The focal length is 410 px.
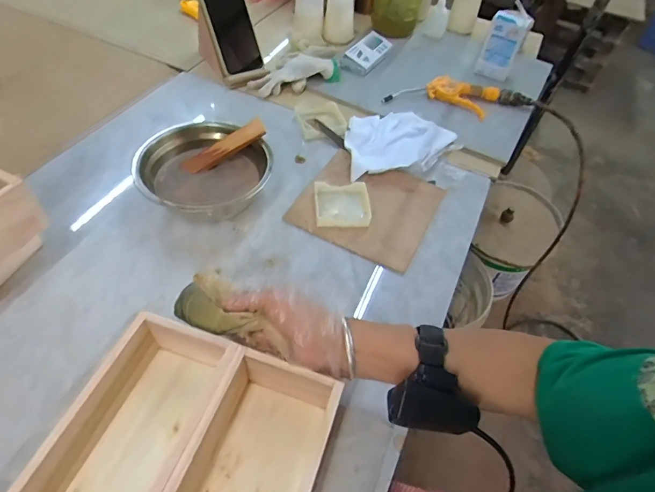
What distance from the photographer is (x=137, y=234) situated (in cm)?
52.7

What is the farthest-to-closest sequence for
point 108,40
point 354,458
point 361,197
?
point 108,40 → point 361,197 → point 354,458

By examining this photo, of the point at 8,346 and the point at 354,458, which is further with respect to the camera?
the point at 8,346

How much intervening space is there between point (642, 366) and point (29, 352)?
0.54 meters

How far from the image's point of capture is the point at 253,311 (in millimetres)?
381

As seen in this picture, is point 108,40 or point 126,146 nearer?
point 126,146

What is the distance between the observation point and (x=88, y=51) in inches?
31.76

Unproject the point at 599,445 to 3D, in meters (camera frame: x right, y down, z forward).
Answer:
(0.173, 0.126, 0.262)

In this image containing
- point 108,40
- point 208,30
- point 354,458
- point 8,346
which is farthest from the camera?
point 108,40

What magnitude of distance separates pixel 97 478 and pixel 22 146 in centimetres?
49.9

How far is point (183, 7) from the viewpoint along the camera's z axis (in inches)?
37.26

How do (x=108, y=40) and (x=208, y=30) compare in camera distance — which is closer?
(x=208, y=30)

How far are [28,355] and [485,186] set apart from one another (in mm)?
639

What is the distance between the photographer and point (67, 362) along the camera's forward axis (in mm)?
423

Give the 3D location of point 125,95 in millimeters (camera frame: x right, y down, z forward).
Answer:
(-356, -266, 730)

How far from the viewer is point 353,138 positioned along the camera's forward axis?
2.182 feet

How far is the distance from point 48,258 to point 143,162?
162 millimetres

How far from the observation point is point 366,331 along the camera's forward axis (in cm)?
37.9

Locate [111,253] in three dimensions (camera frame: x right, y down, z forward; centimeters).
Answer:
(-26.6, 1.0, 50.9)

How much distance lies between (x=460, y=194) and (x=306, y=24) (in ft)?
1.75

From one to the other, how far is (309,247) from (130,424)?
10.86 inches

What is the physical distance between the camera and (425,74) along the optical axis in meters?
0.93

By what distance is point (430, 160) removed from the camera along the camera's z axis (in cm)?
68.0
